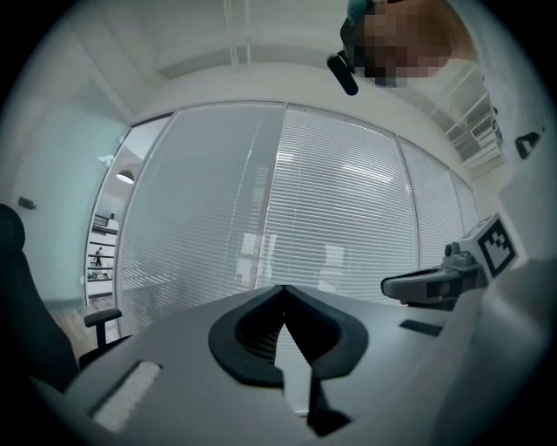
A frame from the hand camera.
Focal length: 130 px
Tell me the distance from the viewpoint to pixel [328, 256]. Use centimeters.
64.3 cm

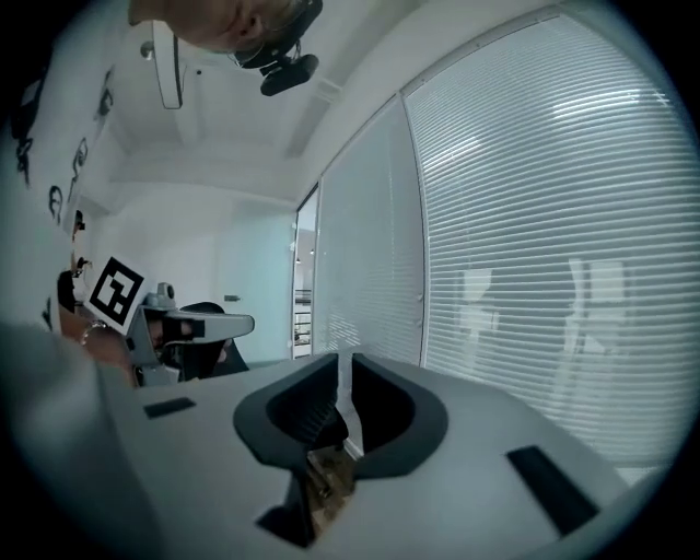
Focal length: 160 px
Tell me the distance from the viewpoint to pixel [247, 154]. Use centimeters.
190.1 cm

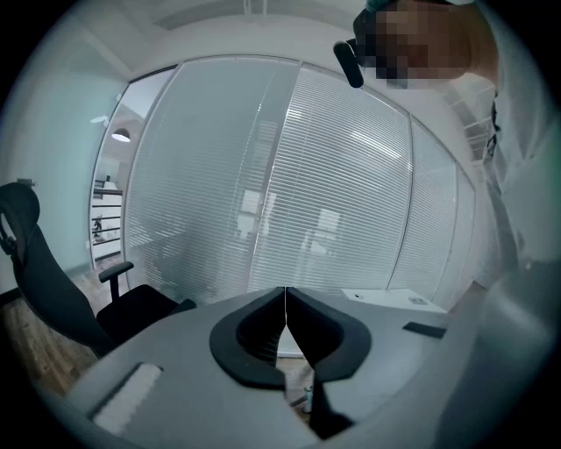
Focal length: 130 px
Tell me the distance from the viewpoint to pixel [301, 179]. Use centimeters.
73.5 cm

